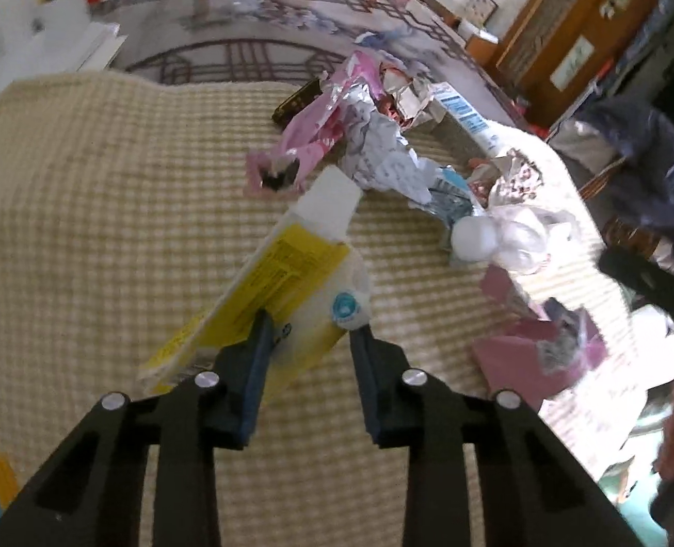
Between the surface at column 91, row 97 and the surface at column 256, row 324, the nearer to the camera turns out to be the surface at column 256, row 324.
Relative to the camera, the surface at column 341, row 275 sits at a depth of 0.109 m.
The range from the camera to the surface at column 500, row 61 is 1.963 m.
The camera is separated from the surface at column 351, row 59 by 0.193 m.
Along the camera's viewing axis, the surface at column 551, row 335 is 0.186 m out.
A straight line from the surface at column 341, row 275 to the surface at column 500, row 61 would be 2.906 m long.
